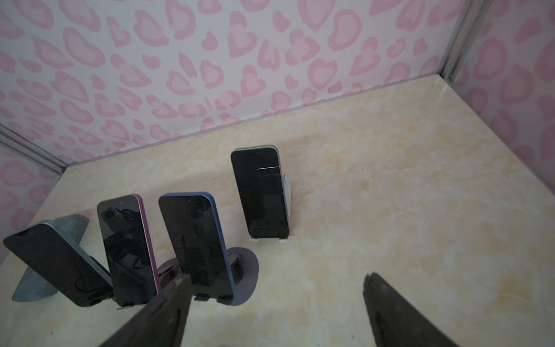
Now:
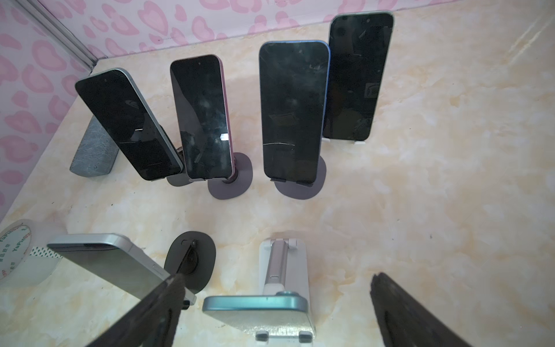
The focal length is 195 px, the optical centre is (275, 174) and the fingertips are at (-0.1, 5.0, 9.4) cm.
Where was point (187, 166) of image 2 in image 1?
[115, 293]
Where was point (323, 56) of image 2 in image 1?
[206, 205]
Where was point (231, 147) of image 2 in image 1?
[155, 270]
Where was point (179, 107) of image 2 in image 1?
[106, 244]
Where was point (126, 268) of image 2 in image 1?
out of view
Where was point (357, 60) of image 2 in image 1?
[254, 182]
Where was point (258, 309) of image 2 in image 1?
out of view
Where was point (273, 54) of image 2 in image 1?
[168, 204]
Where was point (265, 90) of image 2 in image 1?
[170, 229]
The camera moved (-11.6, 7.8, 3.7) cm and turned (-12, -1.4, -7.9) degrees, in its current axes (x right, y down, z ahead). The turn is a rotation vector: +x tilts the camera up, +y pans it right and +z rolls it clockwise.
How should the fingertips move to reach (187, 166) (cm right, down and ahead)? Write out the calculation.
In image 1: (115, 293)
Lens distortion: small
Without the rotation = (115, 293) rotated by (12, 1.4, 7.9) degrees = (125, 222)
Parallax in x = 125 - 187 = -62 px
Pixels from centre = 125 - 275 = -150 px
Depth = (focal length × move right - pixels from centre × move ahead) / parallax = (195 × (-11.6) - (-150) × 3.7) / (-62) = (-2262 - (-555)) / (-62) = -1707 / (-62) = 27.5 cm
Right of the camera = (x - centre x) × depth / focal length = (187 - 275) × 27.5 / 195 = -12.4 cm
Down from the camera = (y - centre y) × depth / focal length = (166 - 174) × 27.5 / 195 = -1.1 cm
From the fingertips = (right, down, depth) - fingertips = (-12.4, -1.1, 27.5) - (-0.1, 5.0, 9.4) = (-12.3, -6.1, 18.1) cm
Would the fingertips close on that exact spot? no
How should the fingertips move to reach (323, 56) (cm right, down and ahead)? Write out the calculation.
In image 1: (206, 205)
Lens distortion: small
Without the rotation = (206, 205) rotated by (12, 1.4, 7.9) degrees = (211, 155)
Parallax in x = 211 - 323 = -112 px
Pixels from centre = 211 - 275 = -64 px
Depth = (focal length × move right - pixels from centre × move ahead) / parallax = (195 × (-11.6) - (-64) × 3.7) / (-112) = (-2262 - (-236.8)) / (-112) = -2025.2 / (-112) = 18.1 cm
Right of the camera ≈ 4.4 cm
Down from the camera ≈ -10.3 cm
From the fingertips = (right, down, depth) - fingertips = (4.4, -10.3, 18.1) - (-0.1, 5.0, 9.4) = (4.5, -15.3, 8.7) cm
Would the fingertips close on that exact spot? no
